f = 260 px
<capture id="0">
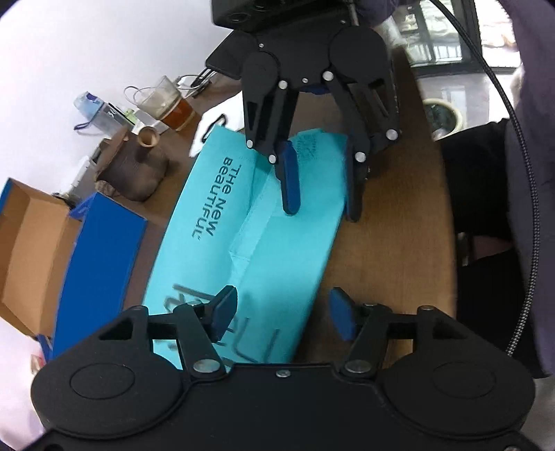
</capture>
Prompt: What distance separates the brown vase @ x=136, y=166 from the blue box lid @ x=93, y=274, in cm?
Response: 18.0

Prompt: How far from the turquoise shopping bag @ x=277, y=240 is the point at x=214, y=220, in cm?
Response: 5.8

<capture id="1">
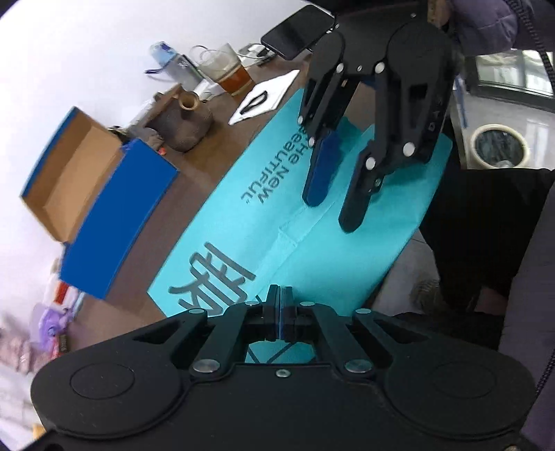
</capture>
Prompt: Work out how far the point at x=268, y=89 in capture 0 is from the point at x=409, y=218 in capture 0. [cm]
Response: 14.8

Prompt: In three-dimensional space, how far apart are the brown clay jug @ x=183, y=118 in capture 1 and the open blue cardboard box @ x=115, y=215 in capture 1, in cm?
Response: 20.6

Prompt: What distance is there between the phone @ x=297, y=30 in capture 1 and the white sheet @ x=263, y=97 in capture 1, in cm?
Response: 15.0

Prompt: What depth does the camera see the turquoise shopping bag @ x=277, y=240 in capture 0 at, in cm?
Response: 21.0

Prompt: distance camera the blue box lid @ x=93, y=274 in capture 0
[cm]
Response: 28.2

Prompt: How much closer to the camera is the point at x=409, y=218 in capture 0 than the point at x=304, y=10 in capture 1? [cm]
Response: 18.3

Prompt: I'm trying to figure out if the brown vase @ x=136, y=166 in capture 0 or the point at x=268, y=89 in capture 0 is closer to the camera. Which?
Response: point at x=268, y=89 in capture 0

